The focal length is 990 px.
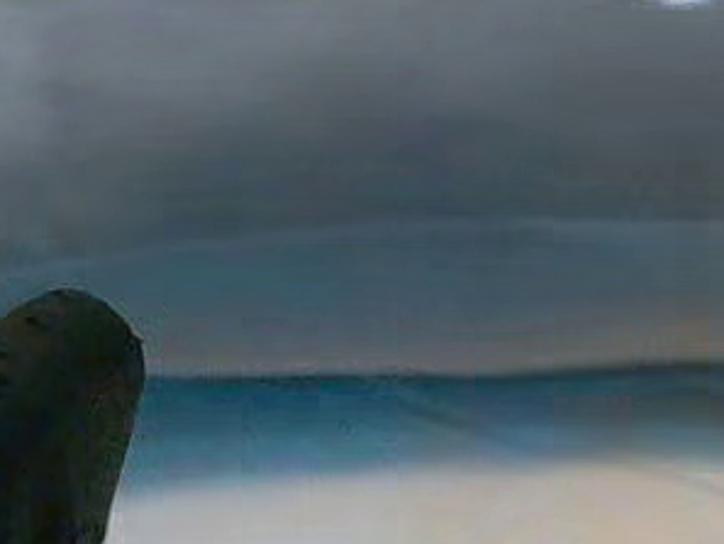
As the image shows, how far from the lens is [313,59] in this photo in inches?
8.62

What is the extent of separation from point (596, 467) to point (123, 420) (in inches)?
8.82

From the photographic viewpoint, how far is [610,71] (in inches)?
8.58

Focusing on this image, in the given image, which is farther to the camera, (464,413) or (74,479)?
(464,413)

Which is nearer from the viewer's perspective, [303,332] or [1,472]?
[1,472]

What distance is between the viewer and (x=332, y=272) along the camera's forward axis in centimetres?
23.8

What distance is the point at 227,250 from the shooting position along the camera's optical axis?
0.759ft

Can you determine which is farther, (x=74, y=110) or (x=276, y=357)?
(x=276, y=357)

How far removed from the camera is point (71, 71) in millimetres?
221

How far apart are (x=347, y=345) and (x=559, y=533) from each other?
8.4 cm

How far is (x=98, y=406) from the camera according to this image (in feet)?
0.29

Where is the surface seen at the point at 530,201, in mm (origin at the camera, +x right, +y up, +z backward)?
(39, 16, -225)

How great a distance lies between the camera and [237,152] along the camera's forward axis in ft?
0.72

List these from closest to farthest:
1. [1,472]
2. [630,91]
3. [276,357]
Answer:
1. [1,472]
2. [630,91]
3. [276,357]

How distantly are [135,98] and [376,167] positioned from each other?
5.5cm

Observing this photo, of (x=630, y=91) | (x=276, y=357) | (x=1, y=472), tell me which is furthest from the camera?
(x=276, y=357)

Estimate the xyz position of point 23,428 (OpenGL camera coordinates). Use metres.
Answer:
(-0.026, -0.012, -0.076)

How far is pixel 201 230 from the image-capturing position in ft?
0.75

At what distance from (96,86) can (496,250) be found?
3.86 inches

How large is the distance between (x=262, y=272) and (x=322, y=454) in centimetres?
8.5

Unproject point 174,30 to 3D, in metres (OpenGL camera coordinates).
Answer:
(-0.042, 0.054, -0.222)

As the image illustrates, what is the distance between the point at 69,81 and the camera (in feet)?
0.72
